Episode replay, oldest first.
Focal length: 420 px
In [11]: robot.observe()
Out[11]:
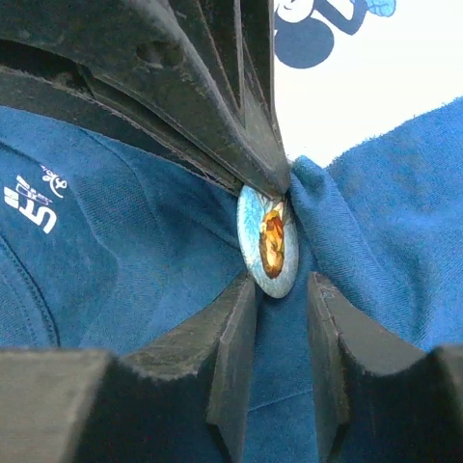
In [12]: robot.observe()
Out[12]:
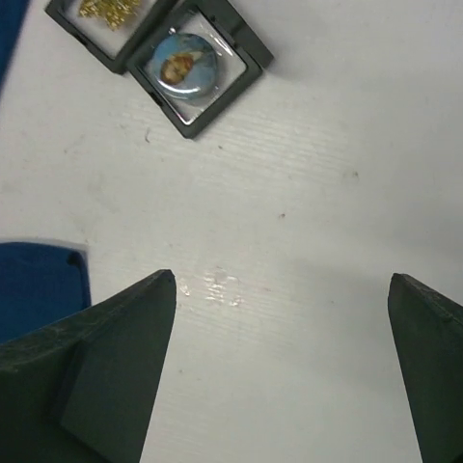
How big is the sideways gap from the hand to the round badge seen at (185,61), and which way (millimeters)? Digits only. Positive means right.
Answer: -64
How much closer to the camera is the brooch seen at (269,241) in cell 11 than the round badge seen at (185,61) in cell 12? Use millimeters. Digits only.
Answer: 135
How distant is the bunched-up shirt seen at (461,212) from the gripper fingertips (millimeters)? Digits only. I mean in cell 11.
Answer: 70
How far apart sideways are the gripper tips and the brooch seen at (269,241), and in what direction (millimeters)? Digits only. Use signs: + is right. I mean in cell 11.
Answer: -3
